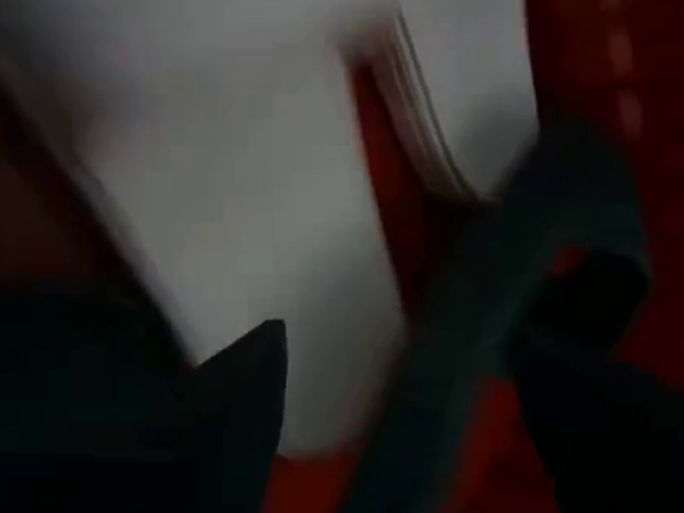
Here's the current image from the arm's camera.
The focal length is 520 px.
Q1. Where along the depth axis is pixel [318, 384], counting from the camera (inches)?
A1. 6.3 in

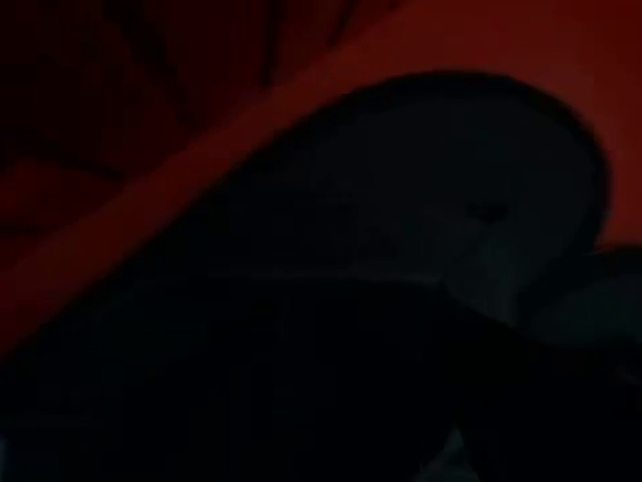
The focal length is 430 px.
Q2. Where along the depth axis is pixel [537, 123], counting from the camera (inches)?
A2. 6.5 in

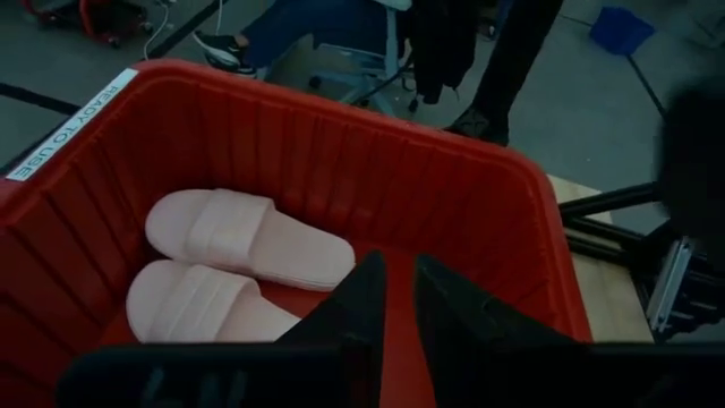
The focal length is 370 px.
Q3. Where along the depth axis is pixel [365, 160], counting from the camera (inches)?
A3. 16.4 in

